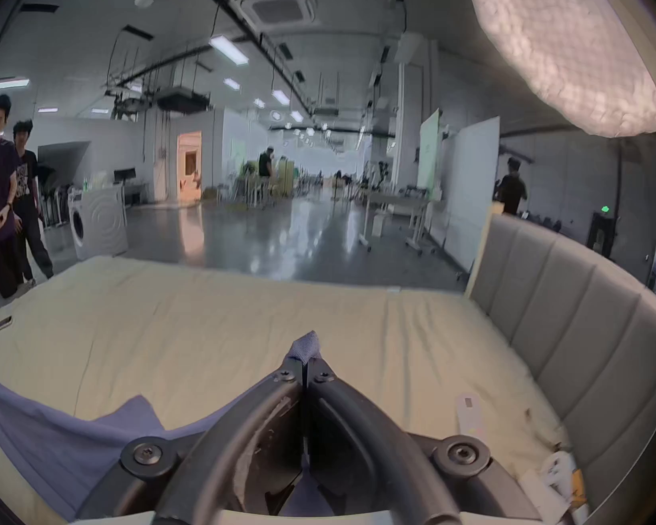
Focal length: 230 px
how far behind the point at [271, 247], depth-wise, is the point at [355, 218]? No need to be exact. About 2.0m.
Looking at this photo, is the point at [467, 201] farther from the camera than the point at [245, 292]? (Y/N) Y.
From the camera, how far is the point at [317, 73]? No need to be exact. About 5.4m.
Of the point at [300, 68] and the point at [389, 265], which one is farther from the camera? The point at [300, 68].
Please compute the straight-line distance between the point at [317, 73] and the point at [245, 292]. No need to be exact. About 7.6m.
